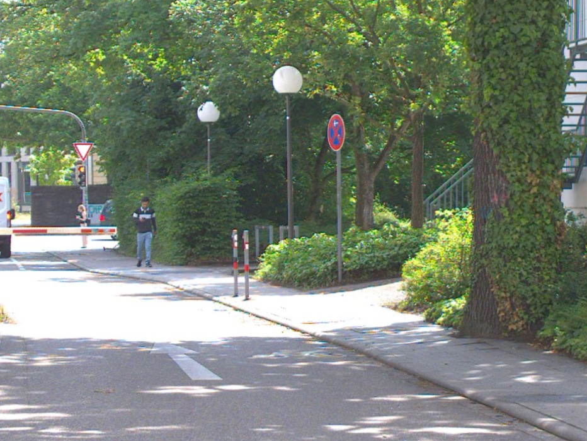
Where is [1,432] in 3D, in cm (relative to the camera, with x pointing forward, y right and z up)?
(1342, -182, -131)

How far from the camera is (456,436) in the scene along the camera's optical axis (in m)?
13.5

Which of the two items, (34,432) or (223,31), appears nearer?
(34,432)

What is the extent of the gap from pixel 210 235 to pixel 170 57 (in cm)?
1825

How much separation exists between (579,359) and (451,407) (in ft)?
11.9

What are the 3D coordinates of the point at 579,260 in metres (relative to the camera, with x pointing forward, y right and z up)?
(20.96, 2.77, -0.39)

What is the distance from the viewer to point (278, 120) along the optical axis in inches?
2322

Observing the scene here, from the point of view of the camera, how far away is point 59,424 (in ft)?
45.8

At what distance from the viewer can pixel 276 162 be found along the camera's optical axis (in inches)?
2438

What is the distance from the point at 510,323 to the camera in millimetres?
20928

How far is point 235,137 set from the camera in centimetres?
5763

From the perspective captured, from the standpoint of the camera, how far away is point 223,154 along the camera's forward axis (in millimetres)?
57212

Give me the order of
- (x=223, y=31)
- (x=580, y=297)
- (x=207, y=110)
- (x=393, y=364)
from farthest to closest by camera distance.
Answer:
1. (x=207, y=110)
2. (x=223, y=31)
3. (x=580, y=297)
4. (x=393, y=364)

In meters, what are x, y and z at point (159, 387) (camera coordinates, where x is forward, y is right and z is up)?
(16.65, -1.04, -1.28)

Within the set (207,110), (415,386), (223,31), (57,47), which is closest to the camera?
(415,386)

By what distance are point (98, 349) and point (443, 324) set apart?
4.41 metres

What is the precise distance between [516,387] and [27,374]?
13.2 ft

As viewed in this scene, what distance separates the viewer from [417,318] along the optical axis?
24.3 m

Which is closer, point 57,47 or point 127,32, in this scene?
point 127,32

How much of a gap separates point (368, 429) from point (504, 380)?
3372 mm

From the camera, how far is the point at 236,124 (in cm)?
5764

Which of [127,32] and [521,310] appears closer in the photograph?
[521,310]

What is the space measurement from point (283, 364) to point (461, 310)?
6067 millimetres
